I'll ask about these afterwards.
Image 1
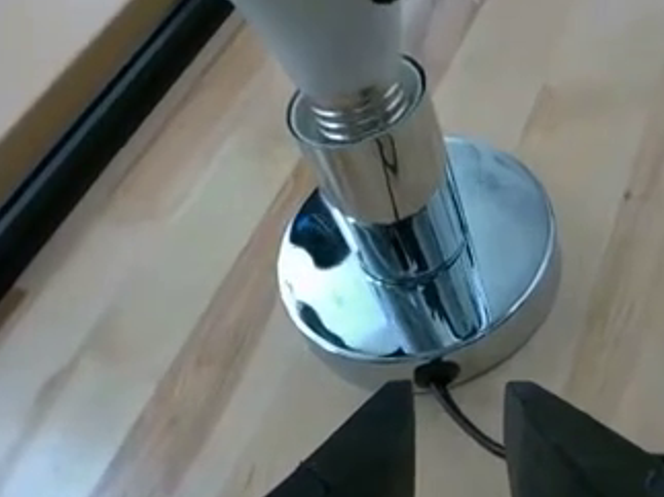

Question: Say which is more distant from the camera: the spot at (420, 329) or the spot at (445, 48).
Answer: spot at (445, 48)

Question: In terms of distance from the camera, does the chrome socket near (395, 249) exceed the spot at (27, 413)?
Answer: no

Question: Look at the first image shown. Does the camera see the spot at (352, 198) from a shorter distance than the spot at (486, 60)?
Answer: yes

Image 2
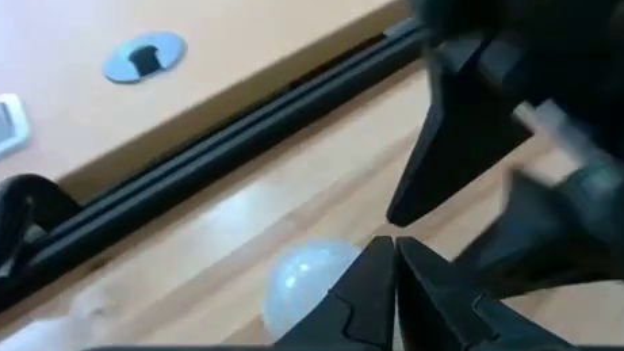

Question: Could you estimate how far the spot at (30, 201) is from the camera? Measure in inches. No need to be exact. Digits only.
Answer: 12

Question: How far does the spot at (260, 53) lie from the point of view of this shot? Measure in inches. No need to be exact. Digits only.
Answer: 15

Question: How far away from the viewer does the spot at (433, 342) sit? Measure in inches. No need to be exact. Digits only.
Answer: 3

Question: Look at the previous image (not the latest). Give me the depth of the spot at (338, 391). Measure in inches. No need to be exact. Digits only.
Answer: 9

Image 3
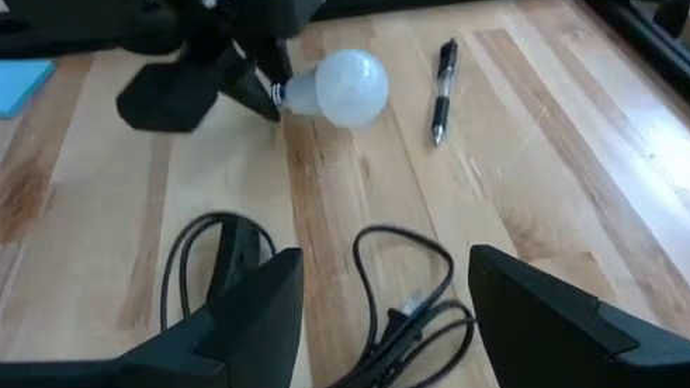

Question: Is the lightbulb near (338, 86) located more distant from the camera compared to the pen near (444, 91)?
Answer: no

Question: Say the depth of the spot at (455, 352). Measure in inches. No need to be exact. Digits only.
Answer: 10

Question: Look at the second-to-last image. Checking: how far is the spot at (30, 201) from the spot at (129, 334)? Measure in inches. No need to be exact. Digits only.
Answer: 5

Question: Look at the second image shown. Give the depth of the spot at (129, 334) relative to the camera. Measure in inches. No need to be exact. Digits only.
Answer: 10

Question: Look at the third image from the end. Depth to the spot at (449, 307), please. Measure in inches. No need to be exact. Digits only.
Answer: 8

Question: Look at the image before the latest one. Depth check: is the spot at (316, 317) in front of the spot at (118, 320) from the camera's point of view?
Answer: yes

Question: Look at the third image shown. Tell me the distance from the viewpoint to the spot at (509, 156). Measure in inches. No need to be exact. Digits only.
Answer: 13

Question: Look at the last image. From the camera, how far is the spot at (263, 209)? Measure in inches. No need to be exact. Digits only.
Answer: 13

